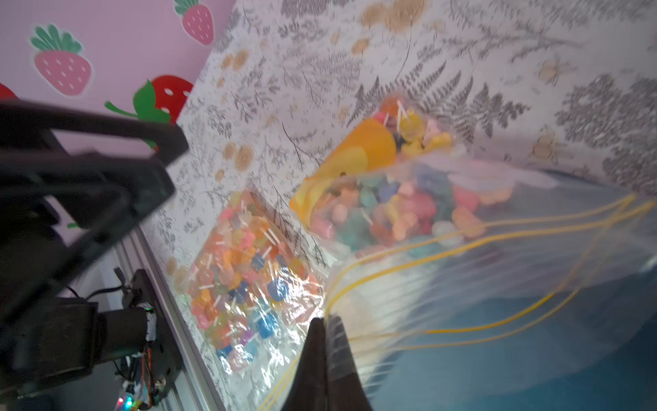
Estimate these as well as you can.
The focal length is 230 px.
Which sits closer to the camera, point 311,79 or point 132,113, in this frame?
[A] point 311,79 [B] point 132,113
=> [A] point 311,79
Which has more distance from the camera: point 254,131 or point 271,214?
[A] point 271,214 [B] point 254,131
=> [B] point 254,131
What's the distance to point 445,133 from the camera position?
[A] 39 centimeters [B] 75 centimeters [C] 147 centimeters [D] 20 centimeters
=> [D] 20 centimeters
